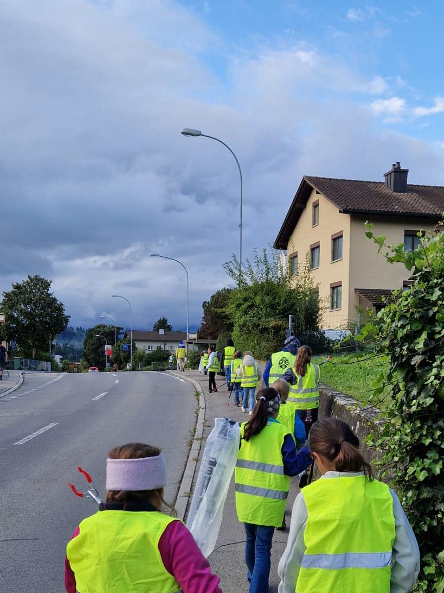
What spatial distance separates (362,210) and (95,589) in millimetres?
32197

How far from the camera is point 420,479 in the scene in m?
3.58

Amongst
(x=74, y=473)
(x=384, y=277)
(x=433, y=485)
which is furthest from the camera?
(x=384, y=277)

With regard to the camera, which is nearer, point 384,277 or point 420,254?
point 420,254

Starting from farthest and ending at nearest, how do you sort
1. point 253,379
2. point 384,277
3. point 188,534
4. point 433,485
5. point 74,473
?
point 384,277 → point 253,379 → point 74,473 → point 433,485 → point 188,534

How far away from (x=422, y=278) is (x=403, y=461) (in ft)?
3.58

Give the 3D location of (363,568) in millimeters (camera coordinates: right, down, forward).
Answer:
(609, 1166, 2722)

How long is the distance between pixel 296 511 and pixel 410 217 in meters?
32.8

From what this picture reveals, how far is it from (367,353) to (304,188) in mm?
35614

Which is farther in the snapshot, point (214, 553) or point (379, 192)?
point (379, 192)

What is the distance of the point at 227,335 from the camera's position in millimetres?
32600

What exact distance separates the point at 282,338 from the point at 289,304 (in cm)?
185

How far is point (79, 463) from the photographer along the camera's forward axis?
1126cm

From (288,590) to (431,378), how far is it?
1.39 meters

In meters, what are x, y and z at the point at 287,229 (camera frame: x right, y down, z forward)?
(4.32, -4.23, 44.92)

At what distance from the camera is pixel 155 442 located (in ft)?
43.2

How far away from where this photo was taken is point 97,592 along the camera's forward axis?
238cm

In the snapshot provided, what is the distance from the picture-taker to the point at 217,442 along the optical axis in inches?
153

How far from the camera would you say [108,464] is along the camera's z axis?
2.59 meters

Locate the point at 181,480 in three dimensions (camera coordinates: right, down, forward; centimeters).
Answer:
(-60, 272, 966)

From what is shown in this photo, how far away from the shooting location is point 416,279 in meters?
3.90

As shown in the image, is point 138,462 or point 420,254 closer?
point 138,462

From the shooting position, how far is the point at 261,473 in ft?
15.6
